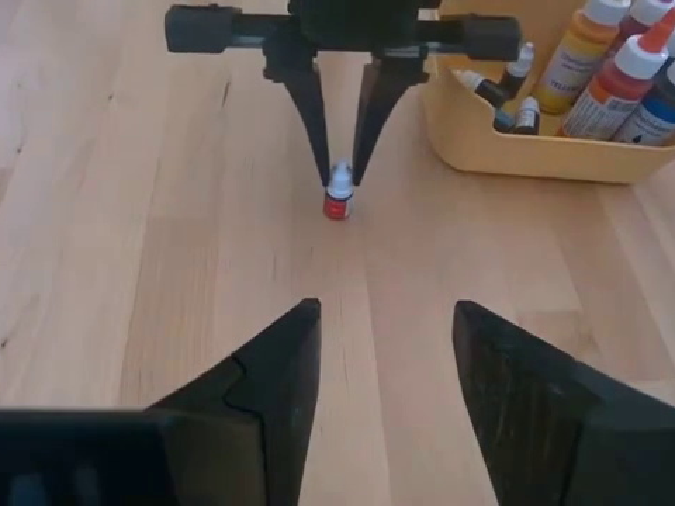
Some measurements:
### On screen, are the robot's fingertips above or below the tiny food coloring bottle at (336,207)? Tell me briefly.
In the picture, the robot's fingertips are below the tiny food coloring bottle at (336,207).

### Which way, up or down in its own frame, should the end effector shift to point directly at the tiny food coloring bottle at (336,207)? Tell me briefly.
Shift down.

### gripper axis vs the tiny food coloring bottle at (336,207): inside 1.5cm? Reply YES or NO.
NO

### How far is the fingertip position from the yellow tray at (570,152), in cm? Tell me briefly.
Looks like 25.7cm.

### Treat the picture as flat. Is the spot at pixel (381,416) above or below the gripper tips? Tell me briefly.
The spot at pixel (381,416) appears below the gripper tips in the picture.

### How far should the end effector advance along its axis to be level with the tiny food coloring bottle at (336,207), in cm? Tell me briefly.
I'd say 19.3cm.

